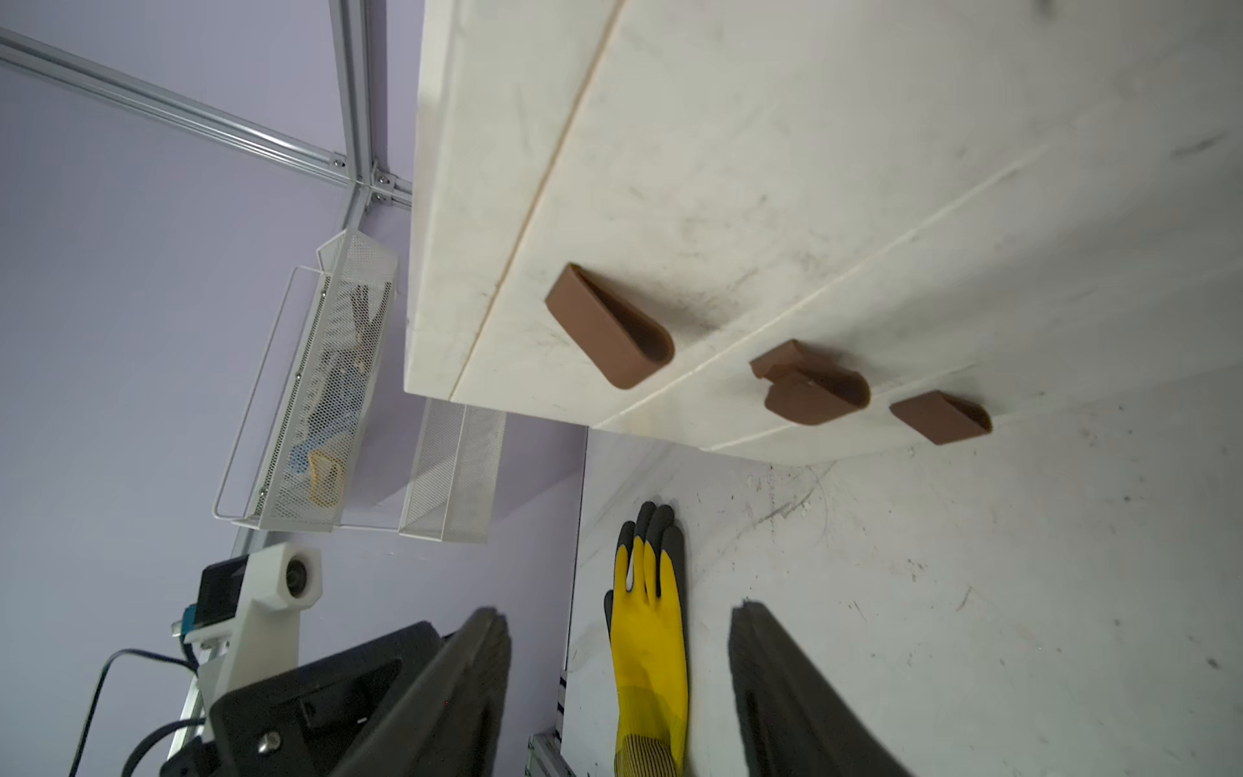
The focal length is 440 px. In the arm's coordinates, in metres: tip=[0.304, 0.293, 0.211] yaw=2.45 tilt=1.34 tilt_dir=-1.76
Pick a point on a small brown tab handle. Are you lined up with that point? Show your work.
Small brown tab handle: at (623, 341)
Going straight down, the gripper lands at: (1078, 652)
Gap right in the image ≈ 0.012 m, ignoring height (the point only appears left of the landing spot because of the viewpoint)
Gap up in the image ≈ 0.063 m
Image right, in the arm's axes = (cos(yaw), sin(yaw)) = (cos(2.45), sin(2.45)) = (-0.770, 0.638)
Image up, in the arm's axes = (-sin(yaw), cos(yaw)) = (-0.638, -0.770)
Move = gap right × image right + gap up × image up = 0.012 × (-0.770, 0.638) + 0.063 × (-0.638, -0.770) = (-0.049, -0.041) m
New position = tip + move = (0.304, 0.293) + (-0.049, -0.041) = (0.255, 0.252) m
Length of the move = √((-0.049)² + (-0.041)²) = 0.064 m
Lined up (within 0.02 m)? 0.064 ≥ 0.02, so no
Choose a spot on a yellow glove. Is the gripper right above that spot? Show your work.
Yellow glove: at (641, 610)
Going straight down, the gripper lands at: (1078, 652)
Gap right in the image ≈ -0.303 m
Gap up in the image ≈ 0.038 m
Image right, in the arm's axes = (cos(yaw), sin(yaw)) = (cos(2.45), sin(2.45)) = (-0.770, 0.638)
Image up, in the arm's axes = (-sin(yaw), cos(yaw)) = (-0.638, -0.770)
Move = gap right × image right + gap up × image up = -0.303 × (-0.770, 0.638) + 0.038 × (-0.638, -0.770) = (0.209, -0.223) m
New position = tip + move = (0.304, 0.293) + (0.209, -0.223) = (0.513, 0.070) m
Length of the move = √(0.209² + (-0.223)²) = 0.306 m
Lined up (within 0.02 m)? 0.306 ≥ 0.02, so no
